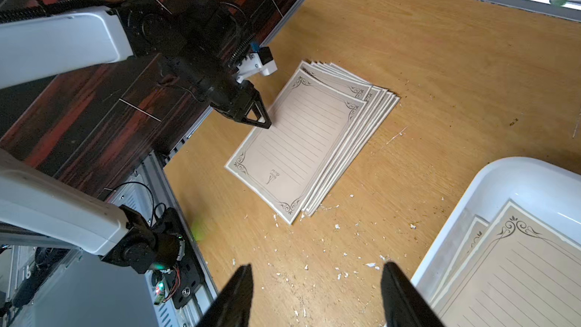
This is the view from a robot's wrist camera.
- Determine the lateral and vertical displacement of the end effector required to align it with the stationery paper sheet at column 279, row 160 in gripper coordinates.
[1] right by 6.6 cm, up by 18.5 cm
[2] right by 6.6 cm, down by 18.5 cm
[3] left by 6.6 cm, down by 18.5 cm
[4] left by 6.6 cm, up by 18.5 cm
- [3]
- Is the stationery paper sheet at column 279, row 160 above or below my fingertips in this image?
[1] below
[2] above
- [2]
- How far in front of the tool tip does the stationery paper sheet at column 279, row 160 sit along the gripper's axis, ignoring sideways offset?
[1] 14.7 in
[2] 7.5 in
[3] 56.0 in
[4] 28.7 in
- [1]
